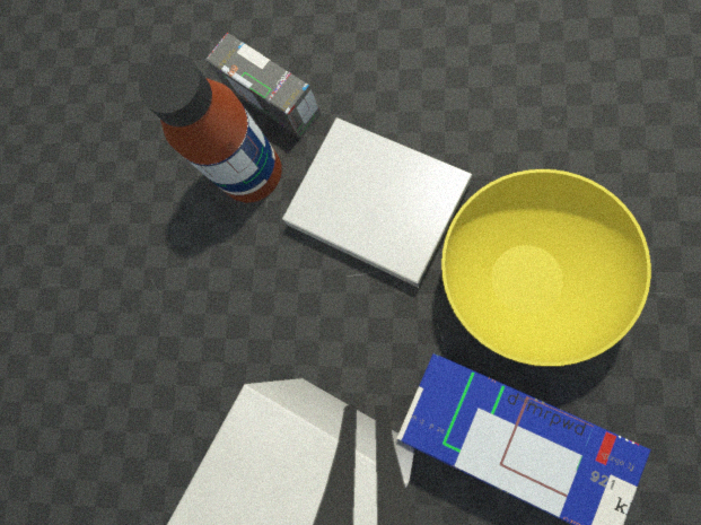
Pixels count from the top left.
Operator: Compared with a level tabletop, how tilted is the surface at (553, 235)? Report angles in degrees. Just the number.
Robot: 36
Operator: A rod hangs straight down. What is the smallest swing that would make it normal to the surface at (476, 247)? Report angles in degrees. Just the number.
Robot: 41
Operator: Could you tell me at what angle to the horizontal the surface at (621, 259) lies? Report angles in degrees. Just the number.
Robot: 62
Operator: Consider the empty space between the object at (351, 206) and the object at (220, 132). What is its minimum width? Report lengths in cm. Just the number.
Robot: 2.0
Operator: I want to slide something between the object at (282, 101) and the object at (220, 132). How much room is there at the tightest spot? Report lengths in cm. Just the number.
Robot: 1.6
